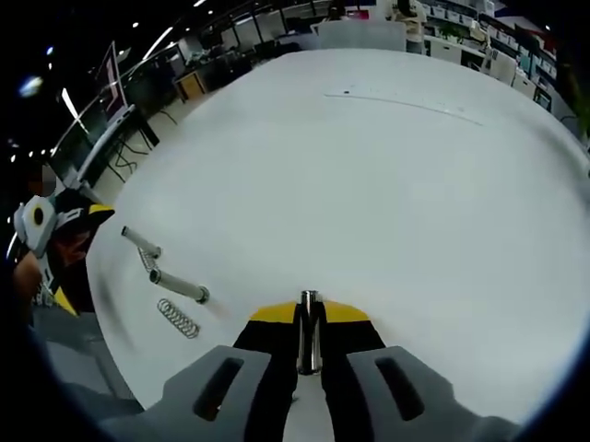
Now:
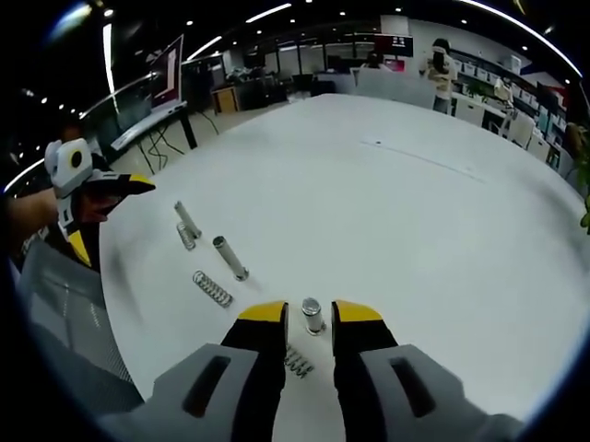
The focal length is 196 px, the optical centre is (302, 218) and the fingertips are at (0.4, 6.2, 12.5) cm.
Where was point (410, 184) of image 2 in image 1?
[395, 134]
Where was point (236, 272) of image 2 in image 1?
[195, 296]
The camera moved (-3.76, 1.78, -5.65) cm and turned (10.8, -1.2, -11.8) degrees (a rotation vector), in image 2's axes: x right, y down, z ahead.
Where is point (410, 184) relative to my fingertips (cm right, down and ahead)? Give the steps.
Same point in image 1: (395, 134)
Lens distortion: too large to triangulate
Depth by eye ≈ 27.6 cm
Right of the camera ≈ 17.4 cm
Down from the camera ≈ -5.5 cm
Offset = (right, down, depth) − fingertips = (17.4, -5.5, 27.6) − (0.4, 6.2, 12.5) = (17.0, -11.7, 15.1) cm
Is that point where the fingertips would close? no
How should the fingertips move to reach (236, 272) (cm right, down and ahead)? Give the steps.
Same point in image 1: (195, 296)
Lens distortion: too large to triangulate
Depth by eye ≈ 18.4 cm
Right of the camera ≈ -6.6 cm
Down from the camera ≈ 5.4 cm
Offset = (right, down, depth) − fingertips = (-6.6, 5.4, 18.4) − (0.4, 6.2, 12.5) = (-7.0, -0.8, 5.9) cm
Is that point where the fingertips would close? no
